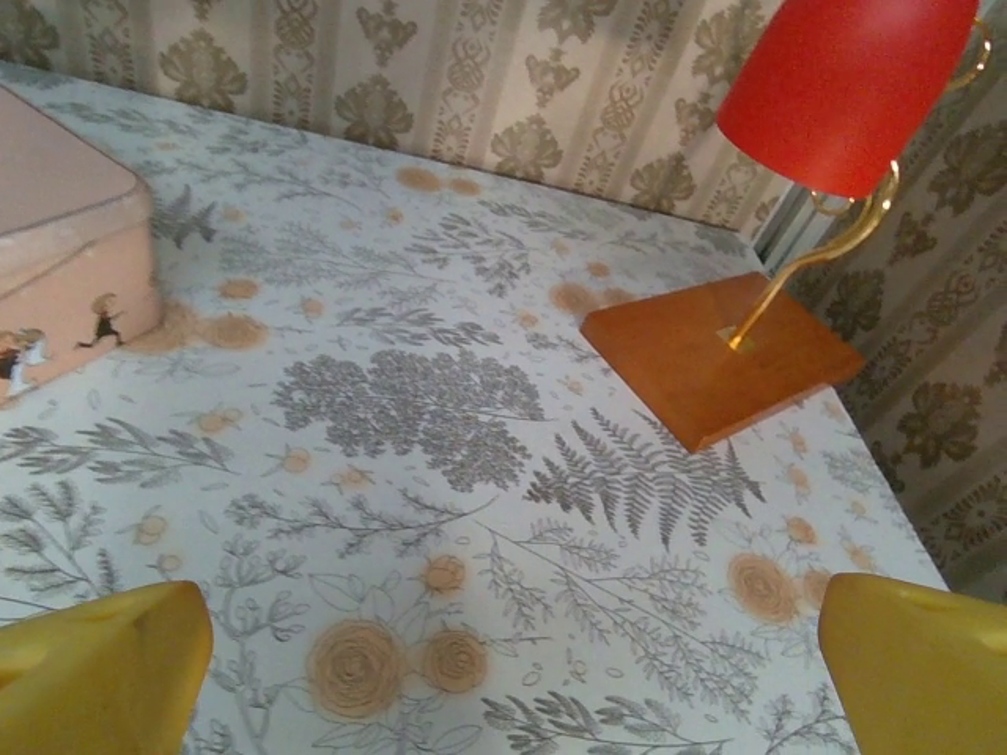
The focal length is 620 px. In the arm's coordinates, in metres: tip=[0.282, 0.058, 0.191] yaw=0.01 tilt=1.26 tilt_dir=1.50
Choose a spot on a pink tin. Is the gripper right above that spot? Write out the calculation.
Pink tin: at (63, 254)
Going straight down, the gripper lands: below the picture
Gap right in the picture ≈ -0.174 m
Gap up in the picture ≈ 0.189 m
Picture right, in the arm's axes = (cos(yaw), sin(yaw)) = (cos(0.01), sin(0.01)) = (1.000, 0.010)
Picture up, in the arm's axes = (-sin(yaw), cos(yaw)) = (-0.010, 1.000)
Move = gap right * picture right + gap up * picture up = -0.174 * (1.000, 0.010) + 0.189 * (-0.010, 1.000) = (-0.176, 0.187) m
New position = tip + move = (0.282, 0.058) + (-0.176, 0.187) = (0.106, 0.245) m
Distance to move = sqrt((-0.176)^2 + 0.187^2) = 0.257 m
Lined up (within 0.02 m)? 0.257 >= 0.02, so no
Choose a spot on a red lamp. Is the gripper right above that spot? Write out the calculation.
Red lamp: at (842, 81)
Going straight down, the gripper lands: below the picture
Gap right in the picture ≈ 0.132 m
Gap up in the picture ≈ 0.219 m
Picture right, in the arm's axes = (cos(yaw), sin(yaw)) = (cos(0.01), sin(0.01)) = (1.000, 0.010)
Picture up, in the arm's axes = (-sin(yaw), cos(yaw)) = (-0.010, 1.000)
Move = gap right * picture right + gap up * picture up = 0.132 * (1.000, 0.010) + 0.219 * (-0.010, 1.000) = (0.130, 0.220) m
New position = tip + move = (0.282, 0.058) + (0.130, 0.220) = (0.412, 0.278) m
Distance to move = sqrt(0.130^2 + 0.220^2) = 0.256 m
Lined up (within 0.02 m)? 0.256 >= 0.02, so no
